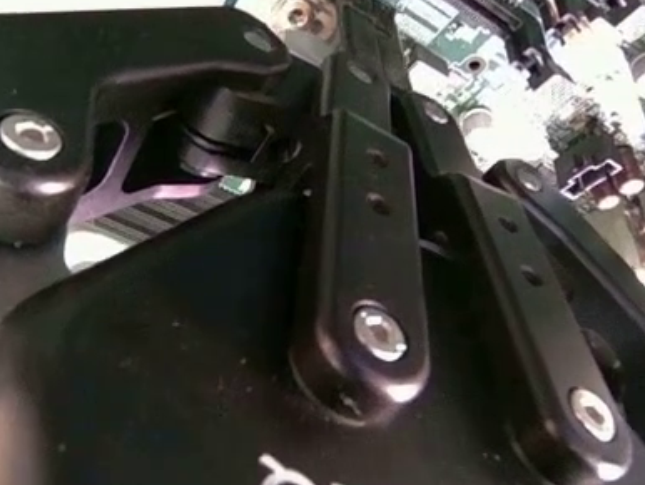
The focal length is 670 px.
[request] How far into the scene is the spot at pixel [497, 253], counting from the camera, in inches? Round it.
[reply] Roughly 3 in.
[request] How far into the scene is the spot at pixel [568, 286], counting from the camera, in inches? Round it.
[reply] Roughly 4 in.
[request] How far into the scene is the spot at pixel [266, 67], counting from the camera, in inches? Round it.
[reply] Roughly 4 in.
[request] How far into the scene is the spot at pixel [627, 402], counting from the camera, in inches? Round it.
[reply] Roughly 4 in.
[request] How far into the scene is the spot at pixel [177, 169], counting from the camera, in inches? Round it.
[reply] Roughly 4 in.
